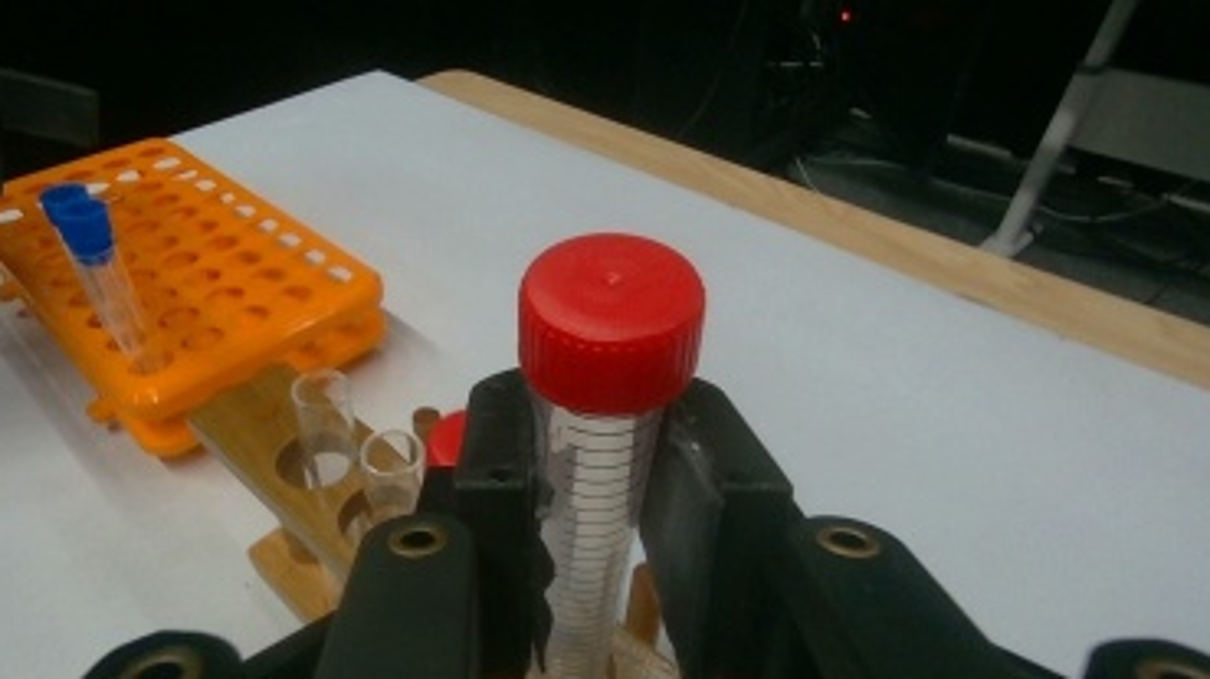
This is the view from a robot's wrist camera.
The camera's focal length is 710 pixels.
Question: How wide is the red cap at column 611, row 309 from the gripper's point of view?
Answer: 1.7 cm

